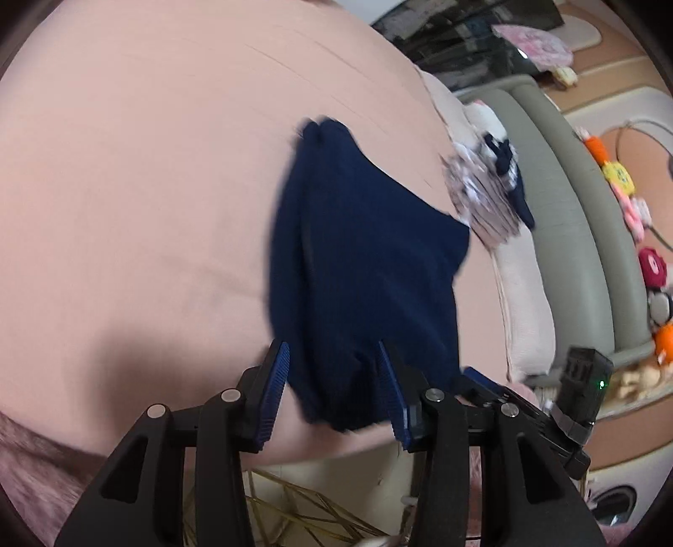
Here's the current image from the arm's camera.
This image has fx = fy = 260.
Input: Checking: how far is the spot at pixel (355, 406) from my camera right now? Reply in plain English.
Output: From where the picture was taken, the spot at pixel (355, 406) is about 14.7 centimetres away.
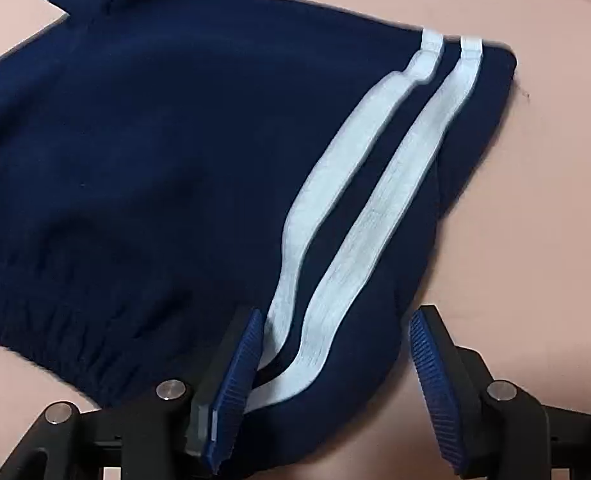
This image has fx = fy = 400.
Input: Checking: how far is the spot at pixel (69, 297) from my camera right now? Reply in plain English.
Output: From where the picture was taken, the spot at pixel (69, 297) is about 13.3 centimetres away.
